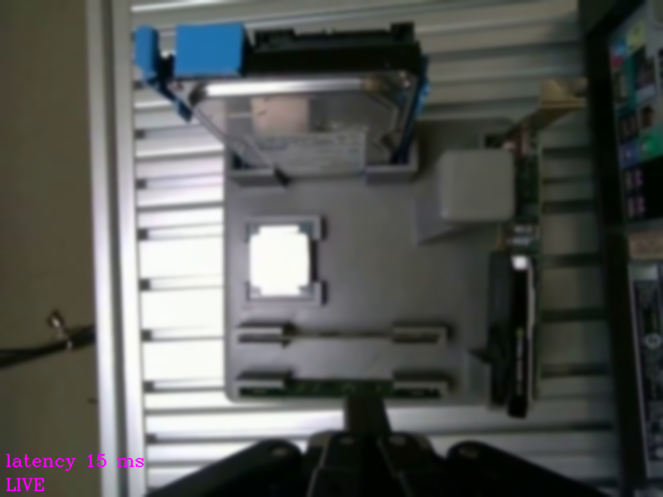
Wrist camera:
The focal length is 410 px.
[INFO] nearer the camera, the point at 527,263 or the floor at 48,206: The point at 527,263
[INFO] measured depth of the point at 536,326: 21.6 cm
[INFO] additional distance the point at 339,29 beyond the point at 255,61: 16.0 cm
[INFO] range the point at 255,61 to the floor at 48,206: 139.7 cm
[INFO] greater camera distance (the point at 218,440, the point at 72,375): The point at 72,375
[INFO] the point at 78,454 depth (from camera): 120.8 cm
